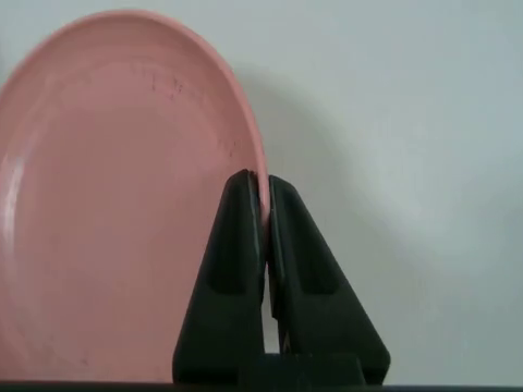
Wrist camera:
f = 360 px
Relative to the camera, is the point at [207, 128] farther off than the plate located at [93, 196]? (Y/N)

N

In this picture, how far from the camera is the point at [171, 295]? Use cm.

Roughly 15.1 cm from the viewpoint.

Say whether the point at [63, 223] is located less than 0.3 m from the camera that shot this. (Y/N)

Y

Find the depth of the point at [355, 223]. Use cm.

Somewhere near 19.7 cm.

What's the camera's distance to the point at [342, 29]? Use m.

Looks like 0.237 m.

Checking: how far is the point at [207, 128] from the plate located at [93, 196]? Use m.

Just about 0.072 m.

